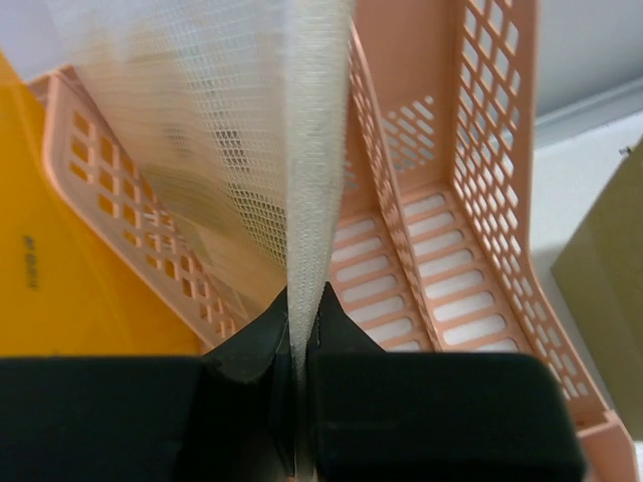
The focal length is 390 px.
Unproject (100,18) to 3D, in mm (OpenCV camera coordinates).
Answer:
(-102, -105, 178)

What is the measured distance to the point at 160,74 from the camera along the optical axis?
0.18 metres

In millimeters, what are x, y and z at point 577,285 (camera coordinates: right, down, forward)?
(204, 32, 314)

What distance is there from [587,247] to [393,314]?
16.6 cm

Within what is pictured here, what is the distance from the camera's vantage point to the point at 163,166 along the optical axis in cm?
24.0

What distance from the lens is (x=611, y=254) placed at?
0.847ft

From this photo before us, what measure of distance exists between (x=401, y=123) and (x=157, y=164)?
0.624 ft

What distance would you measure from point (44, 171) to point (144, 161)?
66mm

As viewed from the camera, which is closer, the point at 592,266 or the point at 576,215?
the point at 592,266

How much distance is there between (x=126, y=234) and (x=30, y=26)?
0.567ft

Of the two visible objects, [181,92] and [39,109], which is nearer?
[181,92]

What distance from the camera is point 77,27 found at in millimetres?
192

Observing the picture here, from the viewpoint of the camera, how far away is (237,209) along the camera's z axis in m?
0.21

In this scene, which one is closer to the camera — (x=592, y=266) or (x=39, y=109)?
(x=39, y=109)

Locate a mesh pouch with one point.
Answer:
(251, 131)

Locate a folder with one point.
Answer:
[60,271]

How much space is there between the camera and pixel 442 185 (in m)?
0.40

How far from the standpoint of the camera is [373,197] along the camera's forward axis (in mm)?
397

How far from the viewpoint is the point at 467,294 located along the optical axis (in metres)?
0.35
